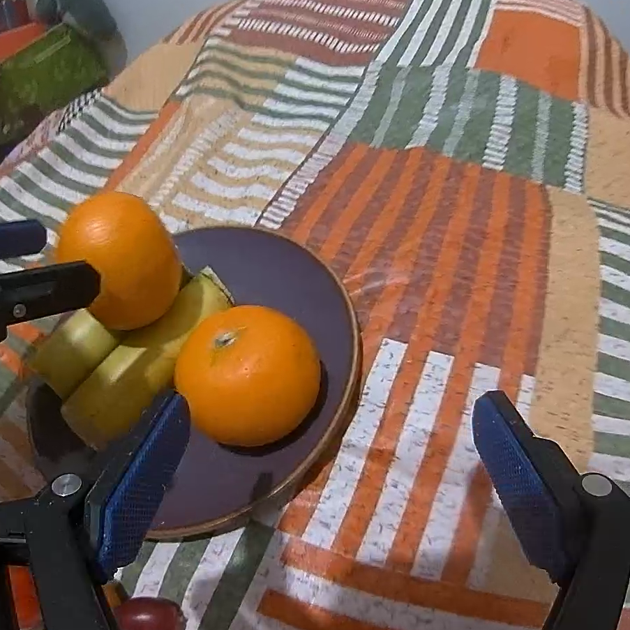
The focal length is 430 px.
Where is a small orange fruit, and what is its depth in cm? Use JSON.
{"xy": [245, 368], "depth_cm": 16.7}
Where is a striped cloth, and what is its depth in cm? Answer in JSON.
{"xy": [463, 145], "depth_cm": 32.4}
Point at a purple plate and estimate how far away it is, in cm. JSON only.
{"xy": [219, 485], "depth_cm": 16.9}
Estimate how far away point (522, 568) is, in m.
0.138
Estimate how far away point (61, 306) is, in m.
0.137
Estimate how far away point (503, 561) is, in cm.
14.2
